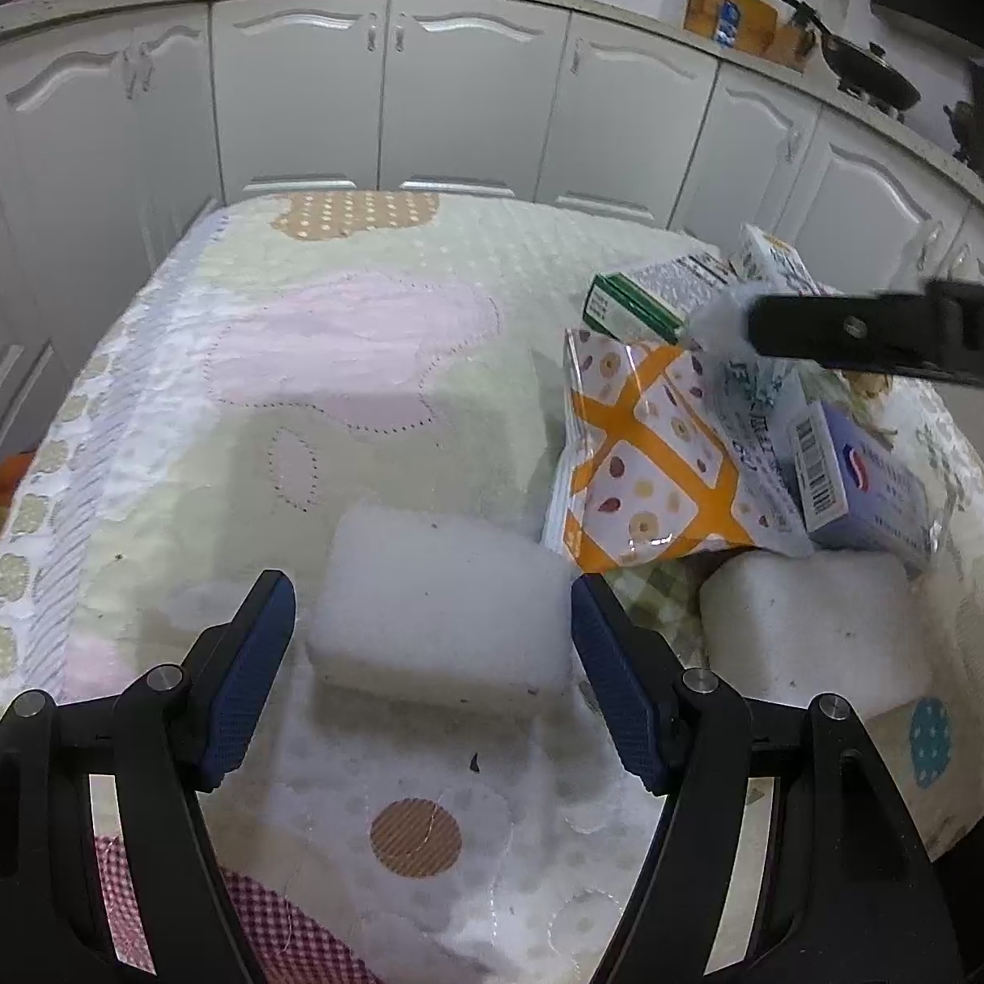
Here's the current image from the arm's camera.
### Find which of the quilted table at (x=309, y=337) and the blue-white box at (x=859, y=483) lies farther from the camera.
The quilted table

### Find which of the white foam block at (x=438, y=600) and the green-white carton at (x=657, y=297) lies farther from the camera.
The green-white carton

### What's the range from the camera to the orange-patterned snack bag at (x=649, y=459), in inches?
~4.9 inches

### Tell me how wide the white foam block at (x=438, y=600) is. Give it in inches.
~2.2 inches

